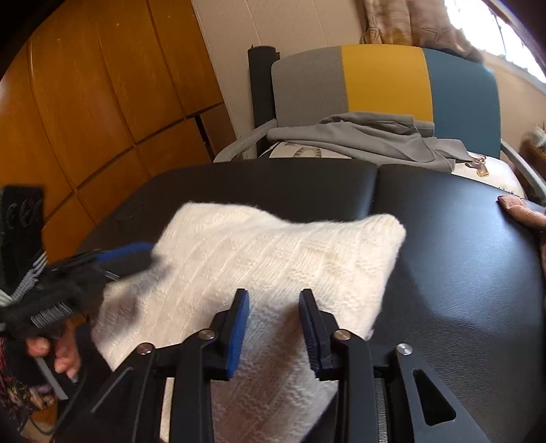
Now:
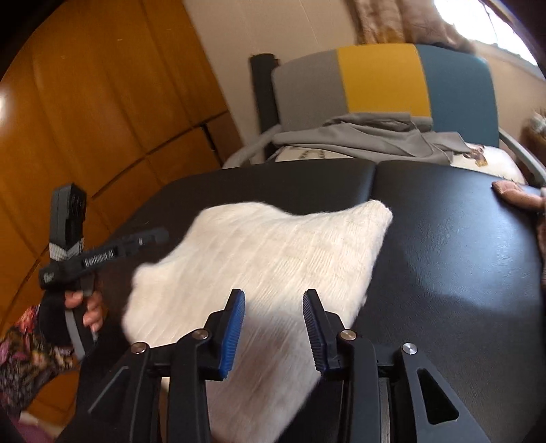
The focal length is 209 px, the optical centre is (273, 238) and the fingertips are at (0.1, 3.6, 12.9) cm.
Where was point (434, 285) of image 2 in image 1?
[440, 306]
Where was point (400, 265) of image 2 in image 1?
[408, 286]
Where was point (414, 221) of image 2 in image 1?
[420, 235]
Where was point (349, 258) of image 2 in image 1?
[362, 285]
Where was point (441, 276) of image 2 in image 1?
[446, 297]
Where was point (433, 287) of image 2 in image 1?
[438, 308]
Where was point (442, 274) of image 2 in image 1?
[447, 295]
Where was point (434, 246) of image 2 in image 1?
[439, 263]
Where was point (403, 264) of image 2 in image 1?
[411, 285]
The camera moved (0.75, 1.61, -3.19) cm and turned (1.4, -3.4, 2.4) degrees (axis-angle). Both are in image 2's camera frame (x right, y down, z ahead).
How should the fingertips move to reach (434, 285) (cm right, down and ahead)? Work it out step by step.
In image 1: (440, 306)
Lens distortion: too large to triangulate
Depth by eye ≈ 17.8 cm
Right of the camera ≈ 18.1 cm
Down from the camera ≈ 5.3 cm
Offset = (right, down, depth) − fingertips = (18.1, 5.3, 17.8) − (0.1, 3.6, 12.9) = (18.0, 1.7, 4.9) cm
Between the fingers? no
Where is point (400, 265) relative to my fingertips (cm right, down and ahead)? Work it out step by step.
In image 1: (408, 286)
Lens distortion: too large to triangulate
Depth by eye ≈ 21.6 cm
Right of the camera ≈ 15.3 cm
Down from the camera ≈ 3.2 cm
Offset = (right, down, depth) − fingertips = (15.3, 3.2, 21.6) − (0.1, 3.6, 12.9) = (15.2, -0.4, 8.7) cm
Between the fingers? no
